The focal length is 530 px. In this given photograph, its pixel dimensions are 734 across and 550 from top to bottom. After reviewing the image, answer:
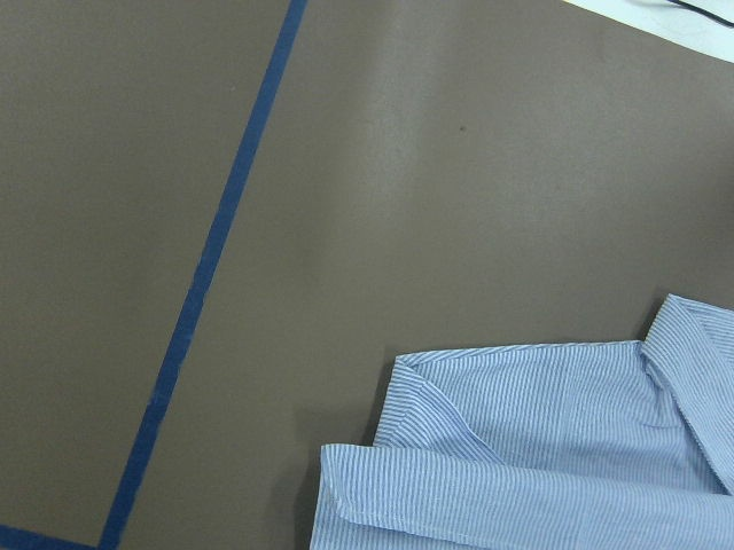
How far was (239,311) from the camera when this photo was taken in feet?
0.95

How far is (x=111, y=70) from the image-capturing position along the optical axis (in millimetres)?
304

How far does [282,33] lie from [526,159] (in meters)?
0.17

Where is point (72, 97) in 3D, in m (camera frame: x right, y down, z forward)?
(-0.165, -0.101, 0.297)

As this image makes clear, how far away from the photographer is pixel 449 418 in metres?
0.29

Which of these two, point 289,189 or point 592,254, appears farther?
point 592,254

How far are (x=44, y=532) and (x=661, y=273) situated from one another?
37.4 centimetres

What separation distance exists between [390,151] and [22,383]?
23.4cm

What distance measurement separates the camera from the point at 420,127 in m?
0.33

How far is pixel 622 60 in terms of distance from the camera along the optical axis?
36.3cm

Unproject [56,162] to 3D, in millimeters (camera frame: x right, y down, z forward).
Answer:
(-169, -63, 289)

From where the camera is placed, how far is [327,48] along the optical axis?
32.8cm

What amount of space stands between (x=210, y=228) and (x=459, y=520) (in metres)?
0.20

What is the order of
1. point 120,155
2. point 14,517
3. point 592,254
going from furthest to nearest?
point 592,254 → point 120,155 → point 14,517

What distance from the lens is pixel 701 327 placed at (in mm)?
332

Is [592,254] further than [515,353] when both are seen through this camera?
Yes

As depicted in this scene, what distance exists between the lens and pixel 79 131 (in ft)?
0.97

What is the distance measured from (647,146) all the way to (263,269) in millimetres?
264

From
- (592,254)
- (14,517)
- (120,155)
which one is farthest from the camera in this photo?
(592,254)

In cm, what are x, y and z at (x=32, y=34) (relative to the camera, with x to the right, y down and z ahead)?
(-19.0, -13.8, 30.0)

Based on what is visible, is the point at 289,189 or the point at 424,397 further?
the point at 289,189

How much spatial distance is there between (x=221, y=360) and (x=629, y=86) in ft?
1.04

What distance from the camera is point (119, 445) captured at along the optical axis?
0.27 meters
